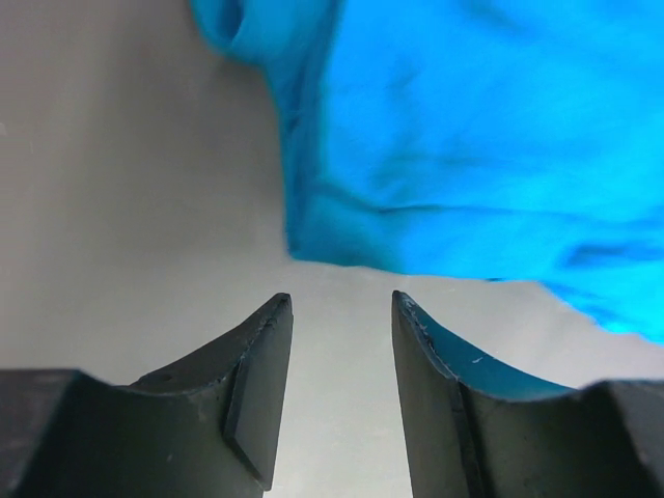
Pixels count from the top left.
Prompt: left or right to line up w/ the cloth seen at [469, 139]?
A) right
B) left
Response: A

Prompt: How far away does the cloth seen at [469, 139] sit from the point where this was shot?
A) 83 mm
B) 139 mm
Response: B

